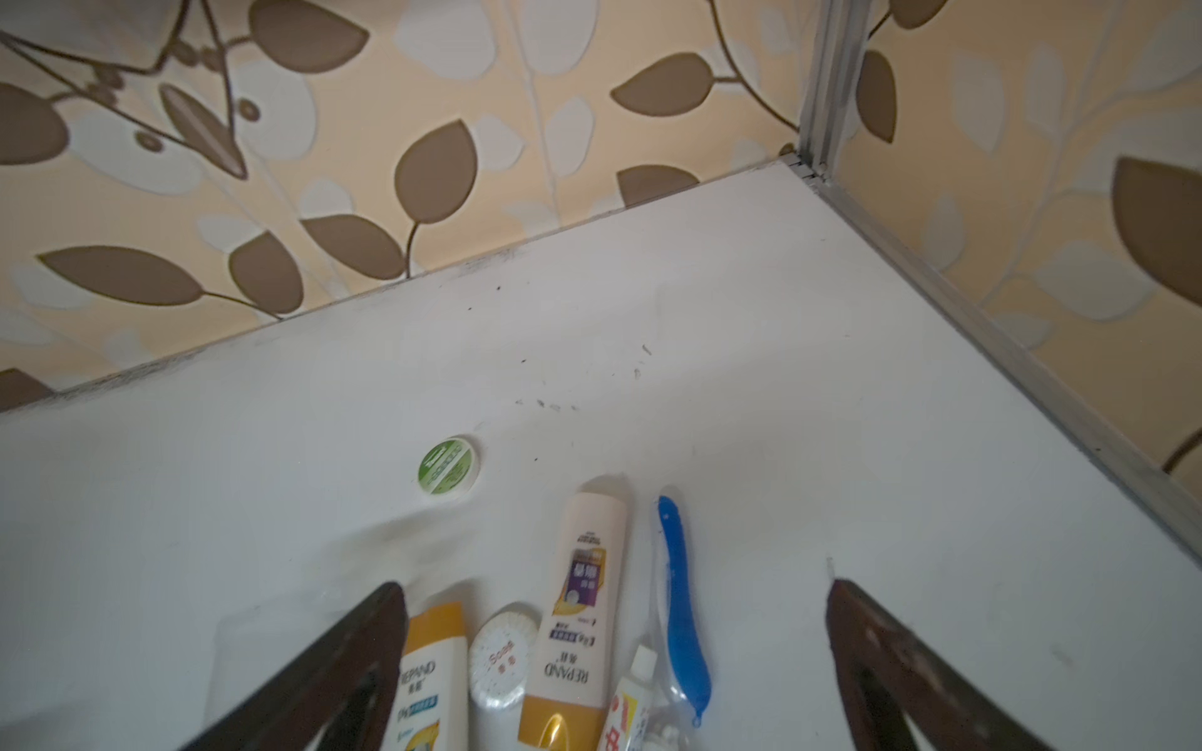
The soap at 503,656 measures 3.6 cm across.
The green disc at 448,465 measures 5.1 cm across.
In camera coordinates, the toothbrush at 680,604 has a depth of 24.7 cm.
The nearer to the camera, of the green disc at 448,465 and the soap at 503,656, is the soap.
